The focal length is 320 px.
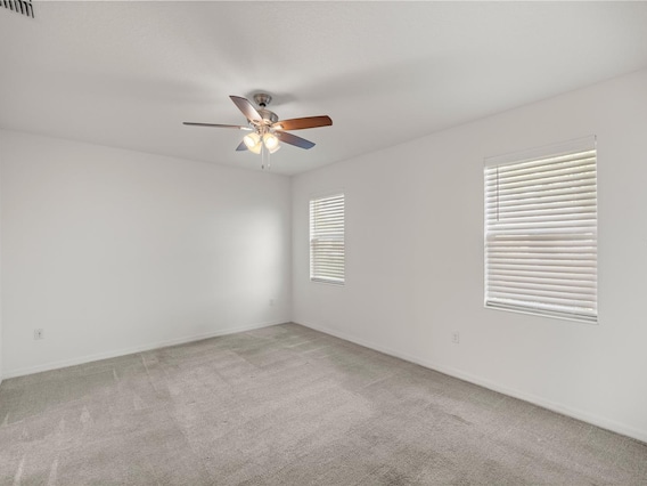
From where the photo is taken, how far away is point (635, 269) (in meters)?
2.33

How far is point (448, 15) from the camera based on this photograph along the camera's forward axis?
1751 mm

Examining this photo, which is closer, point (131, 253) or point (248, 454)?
point (248, 454)

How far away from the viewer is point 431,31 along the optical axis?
1880 millimetres

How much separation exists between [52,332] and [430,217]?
15.0ft

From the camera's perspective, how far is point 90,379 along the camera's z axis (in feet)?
11.0

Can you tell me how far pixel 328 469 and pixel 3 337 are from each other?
3.74 meters

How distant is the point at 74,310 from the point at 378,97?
4.19 meters

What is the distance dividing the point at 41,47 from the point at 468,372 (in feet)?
14.4

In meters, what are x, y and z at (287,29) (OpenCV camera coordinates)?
(-0.21, -1.26, 1.86)

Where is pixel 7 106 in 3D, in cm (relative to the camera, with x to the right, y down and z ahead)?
(-285, -123, 285)

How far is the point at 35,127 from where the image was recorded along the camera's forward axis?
3358 mm

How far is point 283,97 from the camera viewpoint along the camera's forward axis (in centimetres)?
270

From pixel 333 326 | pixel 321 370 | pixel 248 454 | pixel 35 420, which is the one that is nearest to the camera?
pixel 248 454

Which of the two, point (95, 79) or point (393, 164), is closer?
point (95, 79)

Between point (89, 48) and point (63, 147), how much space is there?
7.68 ft

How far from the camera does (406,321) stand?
3.91 meters

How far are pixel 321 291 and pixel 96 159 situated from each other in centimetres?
359

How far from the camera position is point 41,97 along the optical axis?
2.70 metres

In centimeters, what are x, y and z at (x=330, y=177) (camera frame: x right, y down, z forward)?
(12, -104, 501)

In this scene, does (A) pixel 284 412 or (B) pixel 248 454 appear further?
(A) pixel 284 412

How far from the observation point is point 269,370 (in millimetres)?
3611

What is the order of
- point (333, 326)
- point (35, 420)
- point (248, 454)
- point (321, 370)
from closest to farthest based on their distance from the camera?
point (248, 454) < point (35, 420) < point (321, 370) < point (333, 326)
